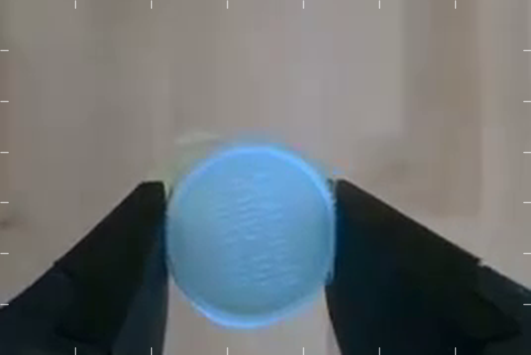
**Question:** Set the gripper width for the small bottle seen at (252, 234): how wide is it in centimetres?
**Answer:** 2.4

